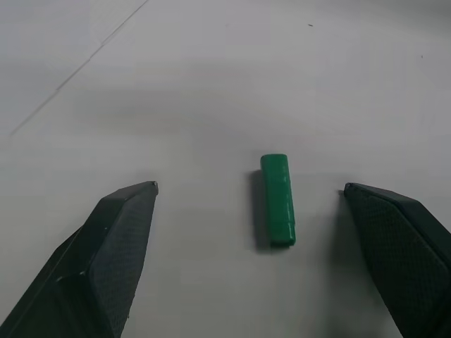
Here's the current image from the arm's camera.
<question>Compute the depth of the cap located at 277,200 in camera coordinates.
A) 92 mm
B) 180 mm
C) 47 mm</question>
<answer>A</answer>
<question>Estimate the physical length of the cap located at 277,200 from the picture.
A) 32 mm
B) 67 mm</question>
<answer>A</answer>
